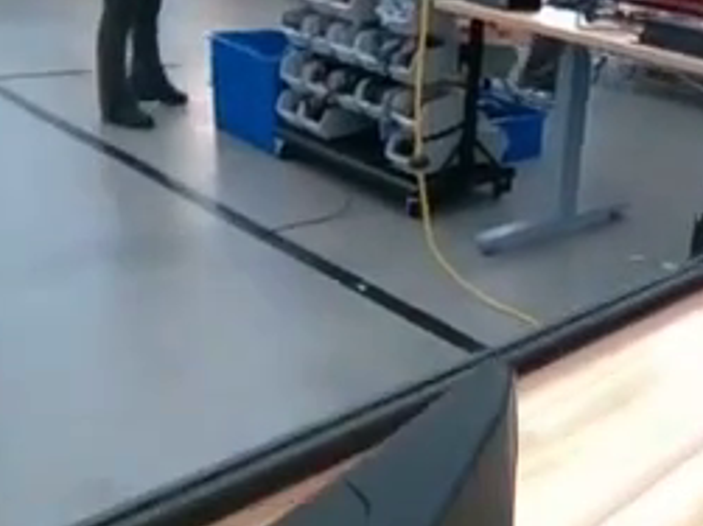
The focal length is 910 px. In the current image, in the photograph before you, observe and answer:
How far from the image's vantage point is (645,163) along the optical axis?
12.955 feet

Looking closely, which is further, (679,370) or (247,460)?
(679,370)

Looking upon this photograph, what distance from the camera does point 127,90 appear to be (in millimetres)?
4112

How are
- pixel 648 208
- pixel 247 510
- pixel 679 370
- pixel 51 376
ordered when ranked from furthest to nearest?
pixel 648 208, pixel 51 376, pixel 679 370, pixel 247 510

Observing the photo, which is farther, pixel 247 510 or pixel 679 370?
pixel 679 370

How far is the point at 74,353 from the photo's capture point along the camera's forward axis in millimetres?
2439

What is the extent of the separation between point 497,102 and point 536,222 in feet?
2.059

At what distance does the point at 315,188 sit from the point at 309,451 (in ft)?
10.246

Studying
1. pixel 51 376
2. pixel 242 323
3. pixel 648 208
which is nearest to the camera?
pixel 51 376

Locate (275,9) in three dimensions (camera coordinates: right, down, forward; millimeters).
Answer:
(-411, -1481, 5525)

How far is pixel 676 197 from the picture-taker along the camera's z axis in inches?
141.87

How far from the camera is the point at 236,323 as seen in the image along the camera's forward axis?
2.574 meters

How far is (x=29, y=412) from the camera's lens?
219.0 centimetres

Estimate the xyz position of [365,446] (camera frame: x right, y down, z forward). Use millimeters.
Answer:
(10, 104, 529)

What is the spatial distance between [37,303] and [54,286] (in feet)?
0.334

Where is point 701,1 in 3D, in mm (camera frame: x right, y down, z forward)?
(1914, -1458, 4716)

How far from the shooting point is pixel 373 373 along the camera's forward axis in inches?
91.56

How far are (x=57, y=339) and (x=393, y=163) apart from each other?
4.530 feet

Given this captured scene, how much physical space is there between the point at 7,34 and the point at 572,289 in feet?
12.677

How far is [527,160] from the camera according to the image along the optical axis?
3626 mm

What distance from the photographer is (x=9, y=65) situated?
4861 mm

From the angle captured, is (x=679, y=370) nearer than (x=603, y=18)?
Yes

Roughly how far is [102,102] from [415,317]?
85.85 inches
